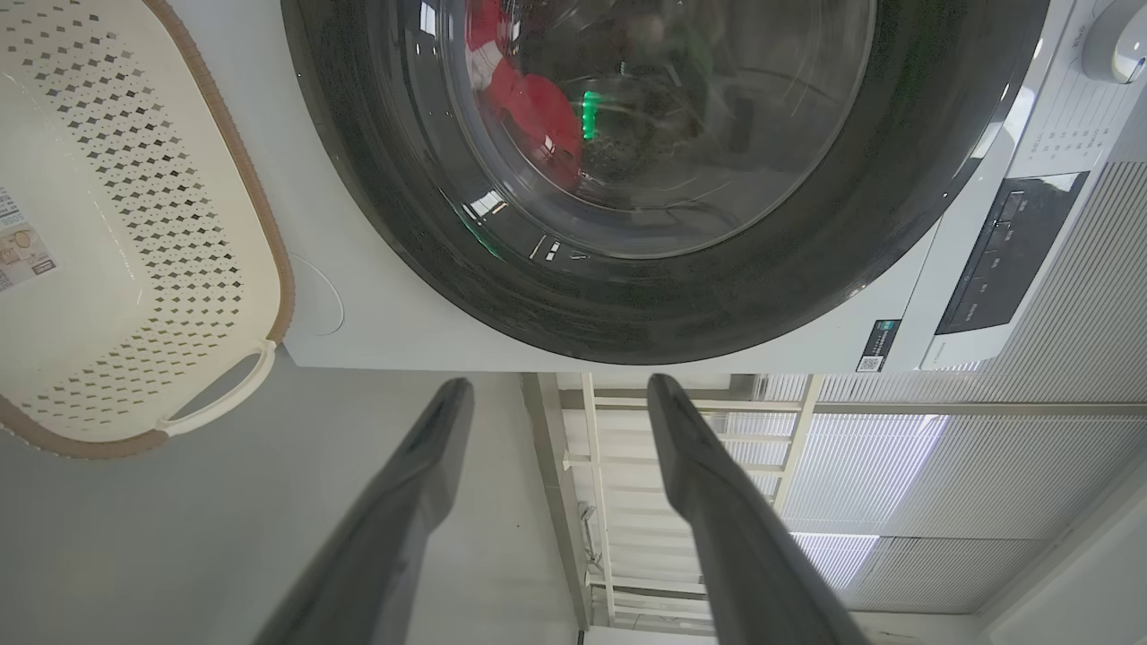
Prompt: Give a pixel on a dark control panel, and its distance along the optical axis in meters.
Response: (x=1013, y=255), 0.348 m

